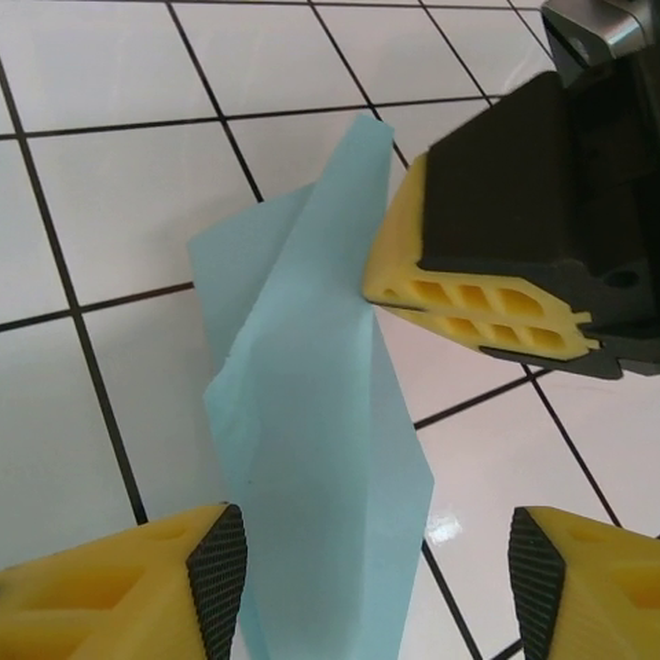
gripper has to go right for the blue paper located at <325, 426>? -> No.
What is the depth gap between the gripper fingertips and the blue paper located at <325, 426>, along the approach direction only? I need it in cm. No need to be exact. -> 6 centimetres.
